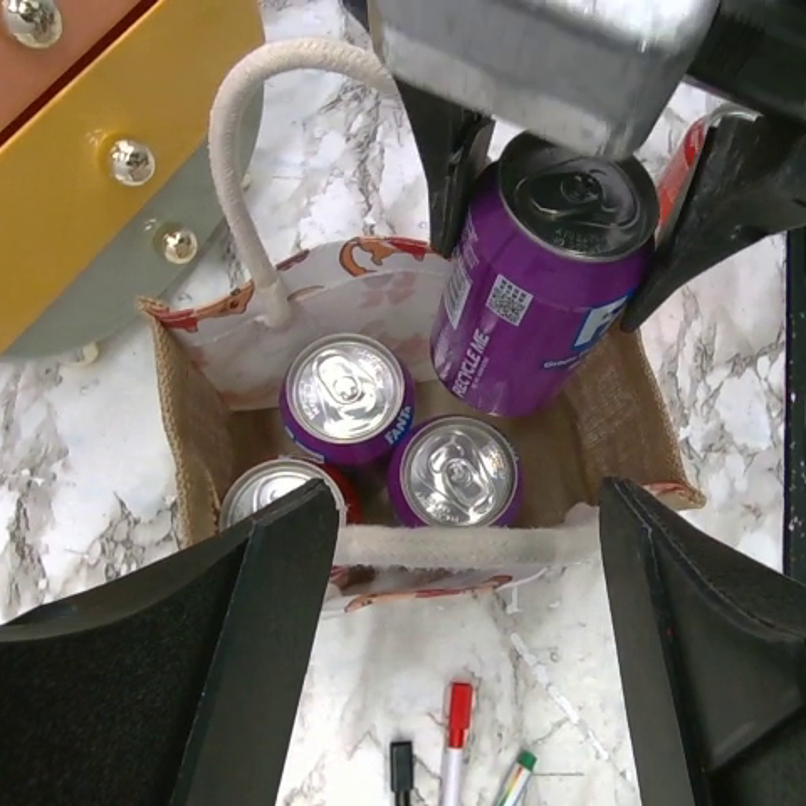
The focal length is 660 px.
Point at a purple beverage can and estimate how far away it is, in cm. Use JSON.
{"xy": [553, 252], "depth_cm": 19.7}
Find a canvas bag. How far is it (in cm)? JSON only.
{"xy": [225, 351], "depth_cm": 30.8}
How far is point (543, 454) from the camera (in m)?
0.426
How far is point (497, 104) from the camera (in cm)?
8.8
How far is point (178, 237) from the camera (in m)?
0.367
